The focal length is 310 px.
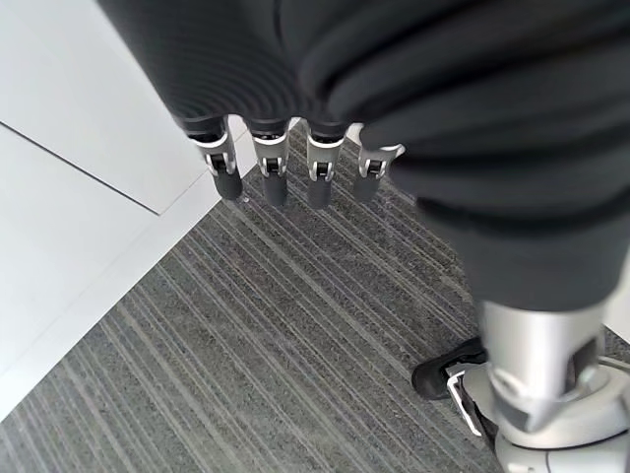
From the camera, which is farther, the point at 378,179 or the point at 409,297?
the point at 409,297

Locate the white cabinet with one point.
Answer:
[68, 168]

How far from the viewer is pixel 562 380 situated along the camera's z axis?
0.12 metres

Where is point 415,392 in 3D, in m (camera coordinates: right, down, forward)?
(0.152, 0.227, 0.510)

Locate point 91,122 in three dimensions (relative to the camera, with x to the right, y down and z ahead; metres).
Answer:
(-0.260, -0.147, 0.346)

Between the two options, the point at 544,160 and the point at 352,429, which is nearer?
the point at 544,160

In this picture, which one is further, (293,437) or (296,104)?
(293,437)

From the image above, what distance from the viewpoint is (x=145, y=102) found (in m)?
0.37

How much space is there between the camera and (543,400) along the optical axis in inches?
5.47

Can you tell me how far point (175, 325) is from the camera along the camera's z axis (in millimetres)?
626

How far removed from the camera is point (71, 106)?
0.32 metres

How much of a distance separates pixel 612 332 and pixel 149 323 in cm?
79.4

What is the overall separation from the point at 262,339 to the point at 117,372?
31.1 centimetres

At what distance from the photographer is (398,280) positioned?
0.56 meters

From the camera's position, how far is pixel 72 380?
25.28 inches

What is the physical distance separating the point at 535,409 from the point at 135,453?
27.01 inches

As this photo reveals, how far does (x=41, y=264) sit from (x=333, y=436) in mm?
511

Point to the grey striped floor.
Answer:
(257, 334)

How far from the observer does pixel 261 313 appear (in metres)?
0.60
